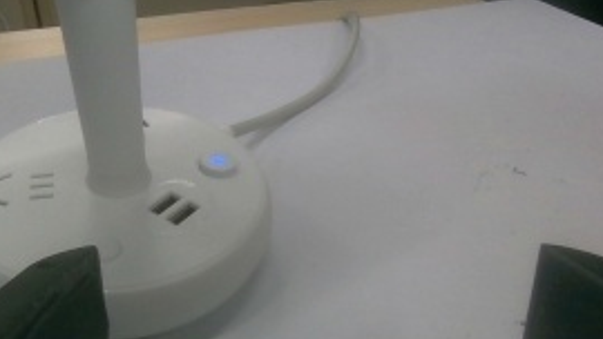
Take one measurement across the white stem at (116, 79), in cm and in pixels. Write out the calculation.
True size ≈ 2.0 cm
Endpoints: (74, 83), (139, 78)
Size in the image = √((139 − 74)² + (83 − 78)²) = 65 px
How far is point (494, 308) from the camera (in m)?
0.198
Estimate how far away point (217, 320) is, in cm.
17.9
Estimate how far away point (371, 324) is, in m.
0.185
